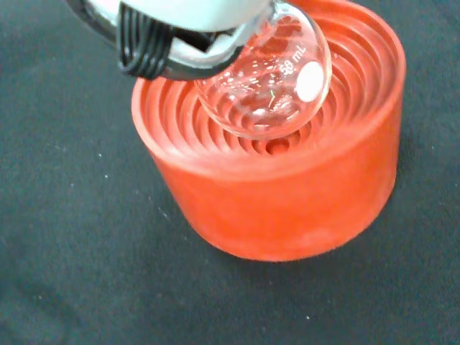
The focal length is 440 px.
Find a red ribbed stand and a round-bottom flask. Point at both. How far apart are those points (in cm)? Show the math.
Red ribbed stand: at (287, 194), depth ≈ 13.0 cm
Round-bottom flask: at (269, 82), depth ≈ 14.3 cm
Gap across the image ≈ 3.6 cm
Depth gap = 14.3 − 13.0 = 1.3 cm
Distance = √(gap across the image² + depth gap²) = √(3.6² + 1.3²) = 3.8 cm
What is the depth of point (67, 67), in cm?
26.8
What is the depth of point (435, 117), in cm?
18.9
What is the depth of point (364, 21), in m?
0.160
